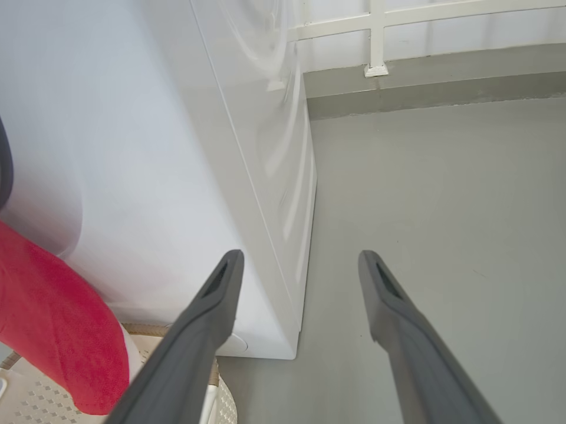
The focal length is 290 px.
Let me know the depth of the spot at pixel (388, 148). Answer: The spot at pixel (388, 148) sits about 27.7 inches away.
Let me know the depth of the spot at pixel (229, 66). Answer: The spot at pixel (229, 66) sits about 7.7 inches away.
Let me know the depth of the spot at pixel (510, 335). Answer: The spot at pixel (510, 335) sits about 14.0 inches away.
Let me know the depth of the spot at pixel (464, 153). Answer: The spot at pixel (464, 153) sits about 24.9 inches away.
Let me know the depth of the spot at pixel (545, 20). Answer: The spot at pixel (545, 20) sits about 31.4 inches away.
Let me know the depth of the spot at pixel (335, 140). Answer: The spot at pixel (335, 140) sits about 30.6 inches away.
